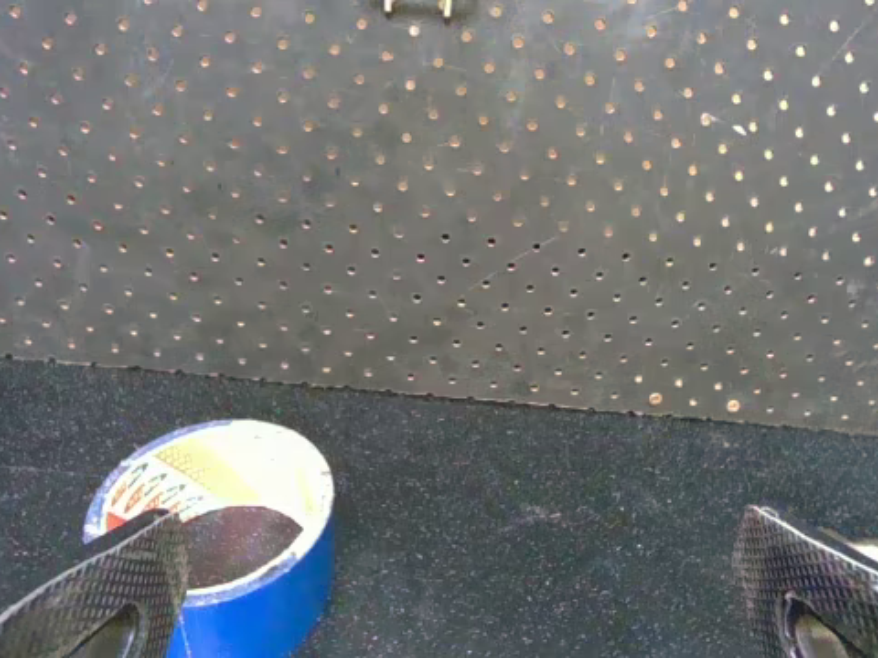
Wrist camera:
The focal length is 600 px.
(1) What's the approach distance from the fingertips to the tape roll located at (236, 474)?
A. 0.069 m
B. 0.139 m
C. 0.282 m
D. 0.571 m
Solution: B. 0.139 m
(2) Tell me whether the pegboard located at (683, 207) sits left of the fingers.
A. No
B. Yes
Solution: A. No
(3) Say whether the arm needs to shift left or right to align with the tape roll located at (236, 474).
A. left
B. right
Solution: A. left
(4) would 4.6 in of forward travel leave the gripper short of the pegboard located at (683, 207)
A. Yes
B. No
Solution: A. Yes
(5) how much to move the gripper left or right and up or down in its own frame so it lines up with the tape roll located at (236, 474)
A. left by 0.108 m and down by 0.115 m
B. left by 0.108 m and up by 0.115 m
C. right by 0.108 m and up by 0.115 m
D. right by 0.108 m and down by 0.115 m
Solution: A. left by 0.108 m and down by 0.115 m
